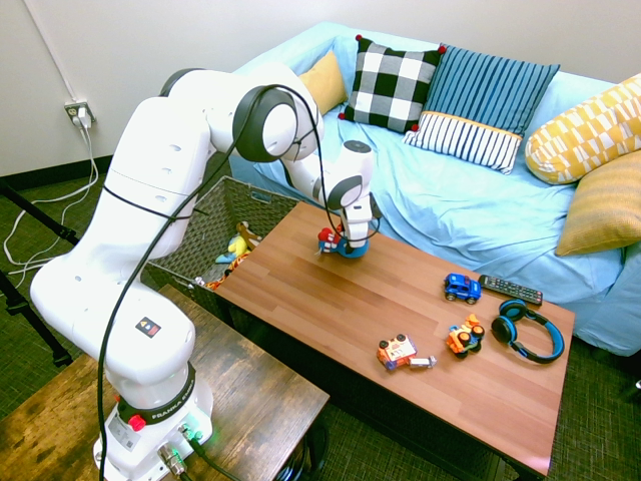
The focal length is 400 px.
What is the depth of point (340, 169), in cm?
90.0
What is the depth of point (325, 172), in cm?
90.6
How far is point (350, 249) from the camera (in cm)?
114.9
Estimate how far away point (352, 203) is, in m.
0.93
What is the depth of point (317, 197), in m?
0.92
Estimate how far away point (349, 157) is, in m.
0.90
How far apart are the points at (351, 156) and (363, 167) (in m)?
0.04
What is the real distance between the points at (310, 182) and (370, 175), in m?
0.15
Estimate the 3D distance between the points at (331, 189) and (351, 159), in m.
0.09
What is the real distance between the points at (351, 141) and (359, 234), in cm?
23.7
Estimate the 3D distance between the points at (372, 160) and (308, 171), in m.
0.15
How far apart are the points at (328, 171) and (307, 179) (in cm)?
5.0
